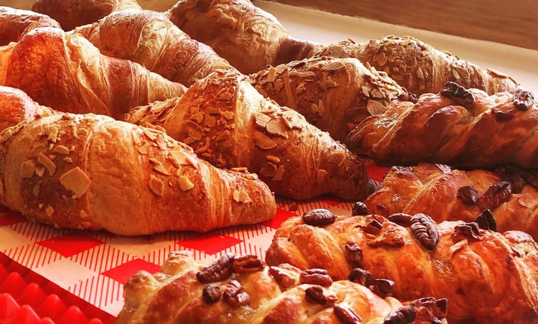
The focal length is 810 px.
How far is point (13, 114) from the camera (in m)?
0.527
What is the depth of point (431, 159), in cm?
52.8
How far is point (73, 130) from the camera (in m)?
0.493
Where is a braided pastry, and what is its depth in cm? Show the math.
Position in the image: (453, 131)
Endpoints: (349, 137), (536, 125)
Size in the image = √((536 - 349)² + (137 - 125)²) = 187 px
Physical size ≈ 11.9 cm
Depth = focal length × physical size / size in the image = 810 × 11.9 / 187 = 51.5 cm
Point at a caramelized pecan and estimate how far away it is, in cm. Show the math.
Position in the image: (216, 270)
Endpoints: (198, 280), (233, 259)
Size in the image = √((233 - 198)² + (280 - 259)²) = 41 px
Physical size ≈ 1.9 cm
Depth = focal length × physical size / size in the image = 810 × 1.9 / 41 = 37.5 cm
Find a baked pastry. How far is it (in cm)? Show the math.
Position in the image: (257, 139)
Endpoints: (136, 107), (367, 184)
Size in the image = √((367 - 136)² + (184 - 107)²) = 243 px
Physical size ≈ 16.6 cm
Depth = focal length × physical size / size in the image = 810 × 16.6 / 243 = 55.3 cm
